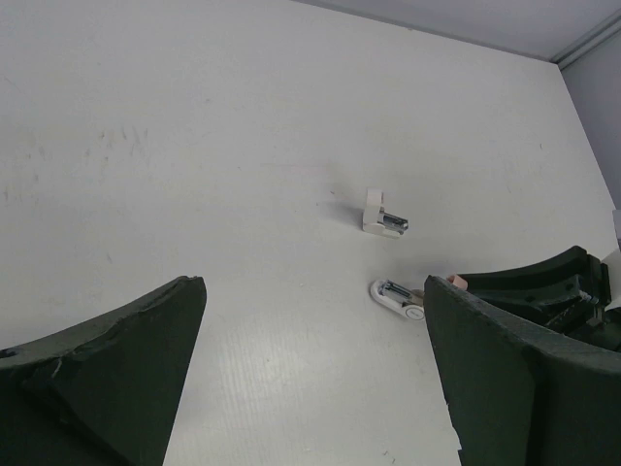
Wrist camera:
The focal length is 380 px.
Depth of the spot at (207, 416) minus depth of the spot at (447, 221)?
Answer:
around -19.1 centimeters
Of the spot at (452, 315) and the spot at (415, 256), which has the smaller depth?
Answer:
the spot at (452, 315)
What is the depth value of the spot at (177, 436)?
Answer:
around 31.5 centimeters
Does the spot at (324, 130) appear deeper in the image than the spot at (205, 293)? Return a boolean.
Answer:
true
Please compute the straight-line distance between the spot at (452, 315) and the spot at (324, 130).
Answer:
around 39.6 centimeters
